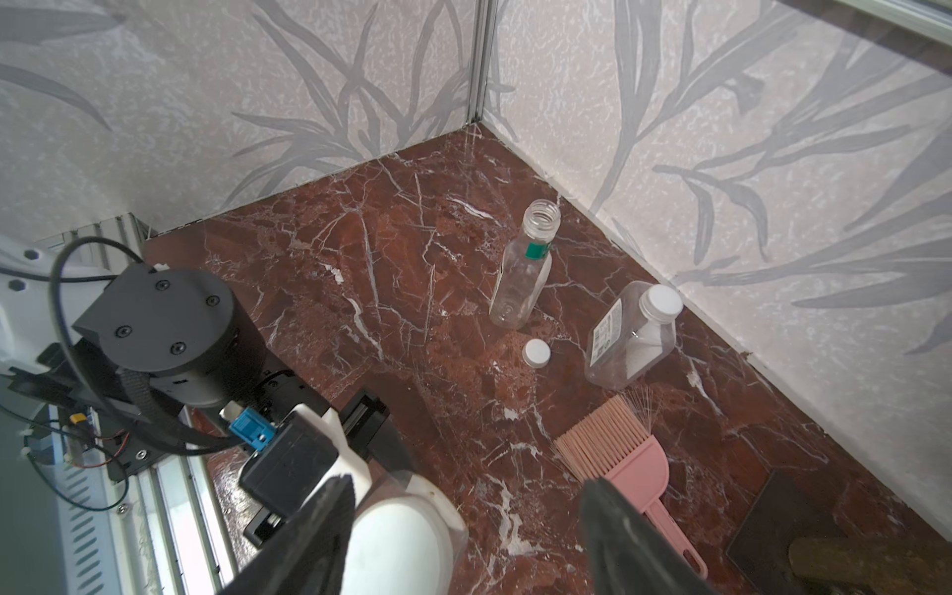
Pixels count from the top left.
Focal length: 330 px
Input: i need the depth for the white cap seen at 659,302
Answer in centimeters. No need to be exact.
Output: 37 centimeters.
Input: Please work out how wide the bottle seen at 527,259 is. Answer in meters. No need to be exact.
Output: 0.06 meters, roughly.
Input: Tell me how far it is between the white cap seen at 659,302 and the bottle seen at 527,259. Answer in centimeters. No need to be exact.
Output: About 15 centimeters.
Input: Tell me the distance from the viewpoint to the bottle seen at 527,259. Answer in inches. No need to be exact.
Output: Estimated at 16 inches.
